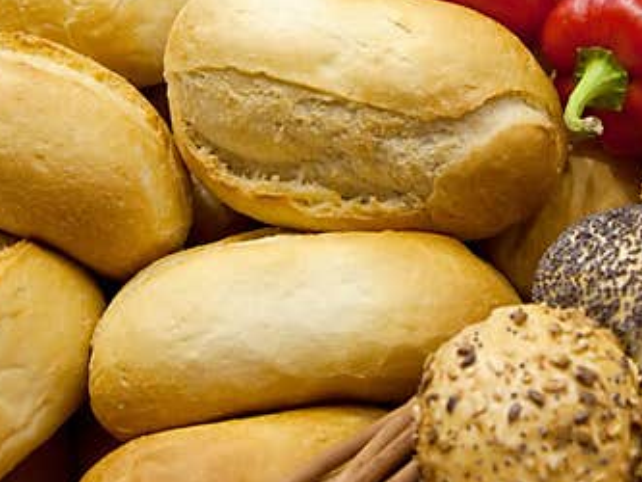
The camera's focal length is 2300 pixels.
**How long is the crusty bread roll at (282, 324), as best you can tell?
A. 30.4cm B. 12.7cm C. 19.7cm D. 8.2cm**
B

**What is the direct line distance between the multigrain seed roll at (533, 434) and the crusty bread roll at (282, 324)?
A. 7.3cm B. 24.8cm C. 16.5cm D. 10.9cm**
D

**Give me the range from the camera to the crusty bread roll at (282, 324).
A. 271.5cm B. 68.9cm C. 136.8cm**
B

**I want to know how far the multigrain seed roll at (533, 434) is from the camera.
A. 117.7cm B. 437.7cm C. 61.1cm D. 227.0cm**
C

